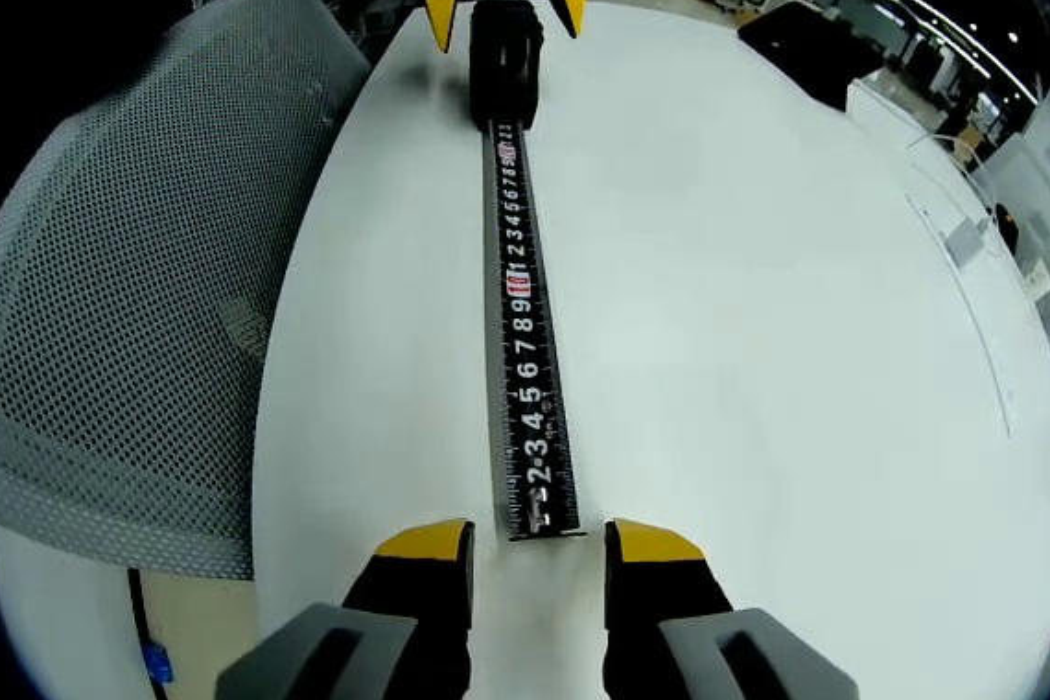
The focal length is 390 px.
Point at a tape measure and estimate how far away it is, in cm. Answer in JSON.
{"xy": [529, 428], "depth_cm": 14.8}
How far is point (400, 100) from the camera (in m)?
0.26
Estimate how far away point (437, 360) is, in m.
0.16
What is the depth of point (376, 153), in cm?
22.7
